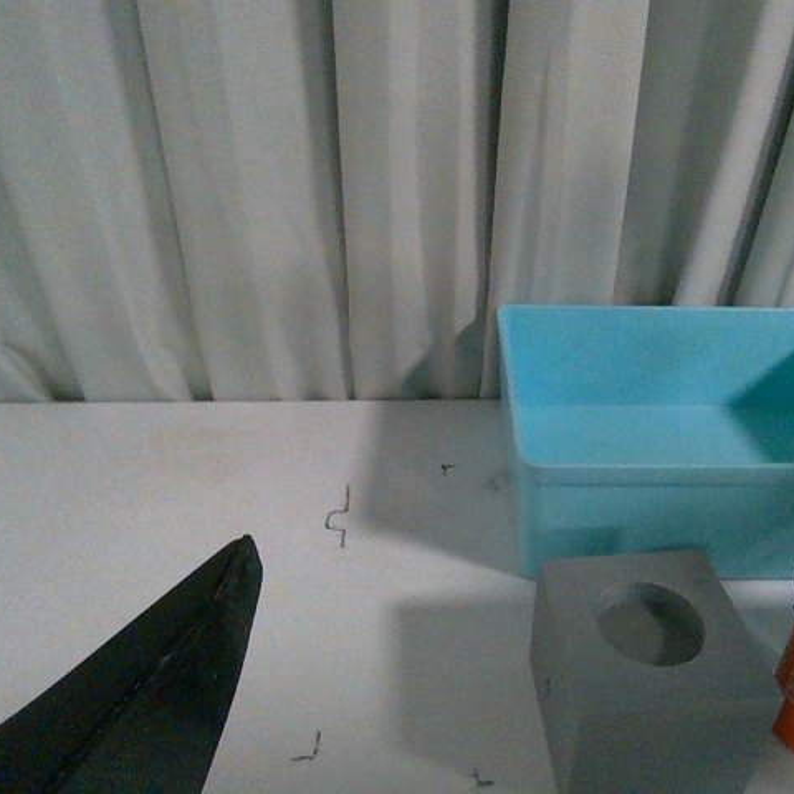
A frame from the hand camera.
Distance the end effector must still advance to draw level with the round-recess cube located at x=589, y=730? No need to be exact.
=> ~9 cm
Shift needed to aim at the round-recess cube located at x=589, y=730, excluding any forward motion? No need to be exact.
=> right 5 cm; down 18 cm
